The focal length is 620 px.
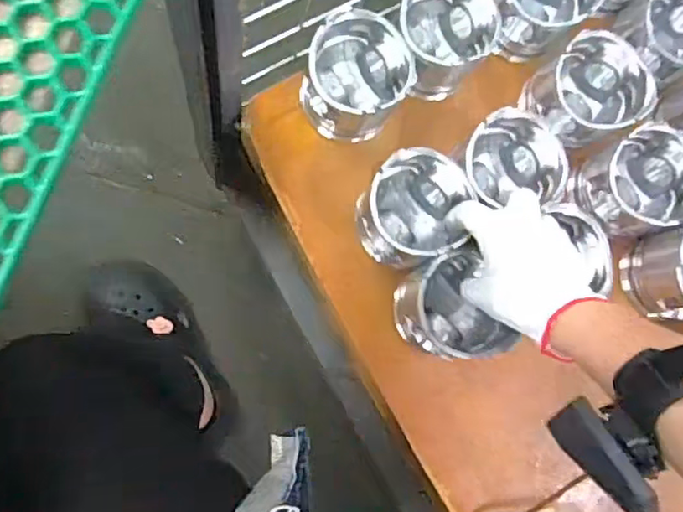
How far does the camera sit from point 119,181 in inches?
31.59

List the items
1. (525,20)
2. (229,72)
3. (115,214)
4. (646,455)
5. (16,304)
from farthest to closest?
(115,214) → (16,304) → (525,20) → (229,72) → (646,455)

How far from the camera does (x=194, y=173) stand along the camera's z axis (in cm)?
83.4

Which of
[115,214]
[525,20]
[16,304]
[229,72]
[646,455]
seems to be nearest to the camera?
[646,455]

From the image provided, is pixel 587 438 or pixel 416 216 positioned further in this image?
pixel 416 216

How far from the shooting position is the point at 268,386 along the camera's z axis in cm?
85.5

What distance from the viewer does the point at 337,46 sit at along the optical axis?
57.3 centimetres

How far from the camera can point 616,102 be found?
61.7cm

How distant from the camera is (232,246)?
33.81 inches

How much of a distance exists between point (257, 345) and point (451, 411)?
13.71 inches

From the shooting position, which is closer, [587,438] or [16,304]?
[587,438]

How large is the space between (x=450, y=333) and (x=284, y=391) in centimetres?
39.4

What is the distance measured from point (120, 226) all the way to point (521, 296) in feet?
1.785

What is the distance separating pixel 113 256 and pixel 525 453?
55.3cm

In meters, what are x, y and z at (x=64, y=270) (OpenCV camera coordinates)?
(-0.352, 0.018, 0.773)

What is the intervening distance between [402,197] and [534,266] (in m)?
0.141

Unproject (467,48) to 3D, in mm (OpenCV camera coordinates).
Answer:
(118, -196, 597)

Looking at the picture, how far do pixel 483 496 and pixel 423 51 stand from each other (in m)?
0.405

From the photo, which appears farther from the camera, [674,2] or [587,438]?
[674,2]

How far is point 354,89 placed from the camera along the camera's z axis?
0.588 metres

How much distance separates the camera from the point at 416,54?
54.8 cm

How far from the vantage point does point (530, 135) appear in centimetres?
57.0

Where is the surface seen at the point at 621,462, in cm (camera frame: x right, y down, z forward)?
(16.1, 11.9, 36.7)
